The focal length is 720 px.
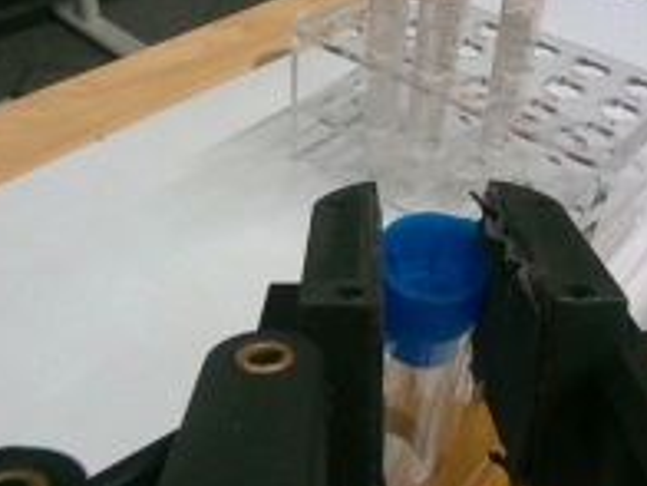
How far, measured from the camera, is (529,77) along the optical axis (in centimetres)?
28.8

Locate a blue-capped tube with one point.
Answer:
(430, 282)

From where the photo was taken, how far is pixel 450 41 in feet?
0.903

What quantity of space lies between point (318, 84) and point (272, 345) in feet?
0.916

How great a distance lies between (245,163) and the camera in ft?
1.172

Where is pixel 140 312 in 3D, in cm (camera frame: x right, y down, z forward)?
(-7.1, 2.7, 28.3)

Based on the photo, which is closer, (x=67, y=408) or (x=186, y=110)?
(x=67, y=408)

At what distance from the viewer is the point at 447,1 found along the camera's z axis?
264 millimetres

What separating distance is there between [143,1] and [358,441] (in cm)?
206.3

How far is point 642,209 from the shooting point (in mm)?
323

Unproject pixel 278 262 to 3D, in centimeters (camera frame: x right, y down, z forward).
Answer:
(-1.8, 0.8, 30.5)

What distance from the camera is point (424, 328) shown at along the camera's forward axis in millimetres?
93

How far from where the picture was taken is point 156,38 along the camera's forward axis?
70.83 inches

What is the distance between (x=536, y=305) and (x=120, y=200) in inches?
11.15

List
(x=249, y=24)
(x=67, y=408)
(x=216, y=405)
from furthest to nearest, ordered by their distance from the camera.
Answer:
(x=249, y=24), (x=67, y=408), (x=216, y=405)

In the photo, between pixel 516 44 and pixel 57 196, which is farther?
pixel 57 196

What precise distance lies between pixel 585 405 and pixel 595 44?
1.468 ft

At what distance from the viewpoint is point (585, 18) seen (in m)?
0.498
